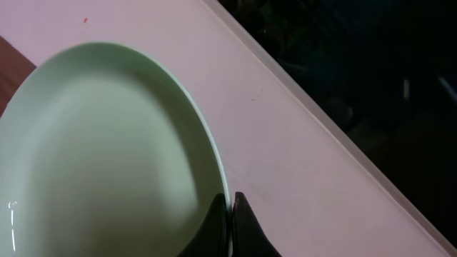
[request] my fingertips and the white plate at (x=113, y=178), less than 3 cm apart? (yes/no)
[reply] no
